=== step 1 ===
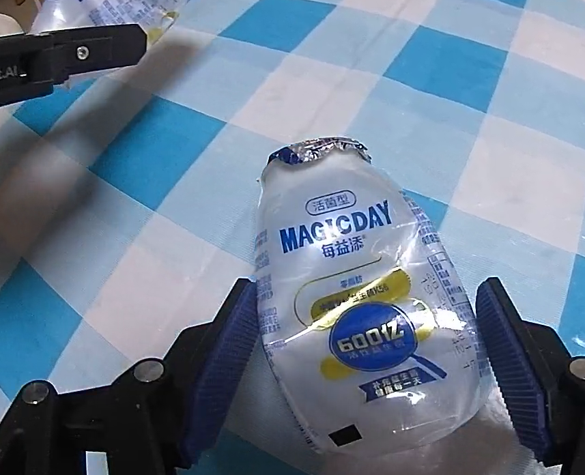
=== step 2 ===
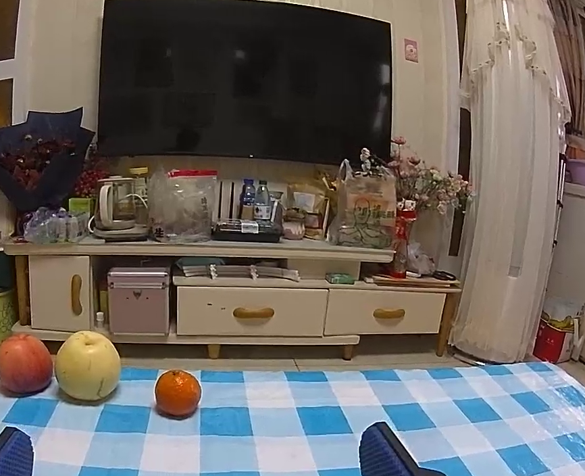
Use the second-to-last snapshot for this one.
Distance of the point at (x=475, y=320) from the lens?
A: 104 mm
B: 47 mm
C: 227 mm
A

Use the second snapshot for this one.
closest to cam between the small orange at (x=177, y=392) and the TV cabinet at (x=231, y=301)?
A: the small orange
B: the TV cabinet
A

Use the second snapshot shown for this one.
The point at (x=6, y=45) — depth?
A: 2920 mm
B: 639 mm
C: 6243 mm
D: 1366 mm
D

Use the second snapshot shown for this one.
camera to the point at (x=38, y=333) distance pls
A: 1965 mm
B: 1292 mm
B

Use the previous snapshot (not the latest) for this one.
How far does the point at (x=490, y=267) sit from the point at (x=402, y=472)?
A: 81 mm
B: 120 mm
A

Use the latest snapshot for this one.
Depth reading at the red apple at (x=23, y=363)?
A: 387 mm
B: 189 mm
A

